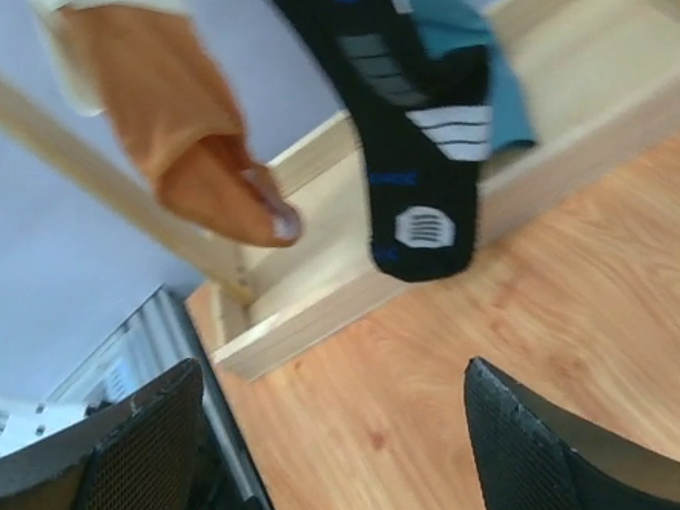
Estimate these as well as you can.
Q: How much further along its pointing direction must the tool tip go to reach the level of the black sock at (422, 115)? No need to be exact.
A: 238 millimetres
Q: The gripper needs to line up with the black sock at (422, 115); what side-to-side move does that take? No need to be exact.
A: right: 52 millimetres
